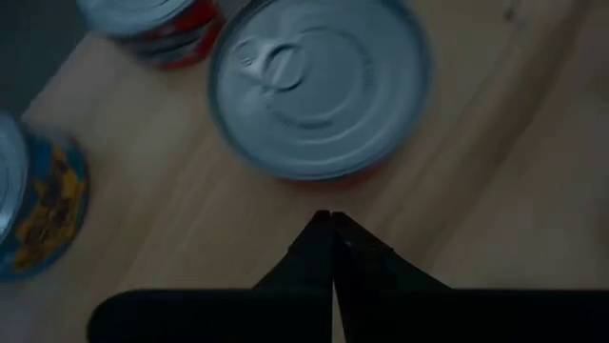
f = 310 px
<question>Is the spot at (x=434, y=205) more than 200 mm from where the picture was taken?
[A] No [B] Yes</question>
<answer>B</answer>
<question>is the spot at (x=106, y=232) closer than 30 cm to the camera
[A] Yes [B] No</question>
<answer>A</answer>
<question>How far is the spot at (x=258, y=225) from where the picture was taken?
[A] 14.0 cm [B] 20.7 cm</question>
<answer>A</answer>
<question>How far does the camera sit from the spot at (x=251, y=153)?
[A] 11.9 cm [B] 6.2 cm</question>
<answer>A</answer>
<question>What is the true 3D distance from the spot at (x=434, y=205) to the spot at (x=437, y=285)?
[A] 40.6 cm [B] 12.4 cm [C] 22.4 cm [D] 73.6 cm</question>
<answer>C</answer>
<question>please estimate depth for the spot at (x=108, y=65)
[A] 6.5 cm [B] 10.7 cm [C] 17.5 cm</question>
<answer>C</answer>
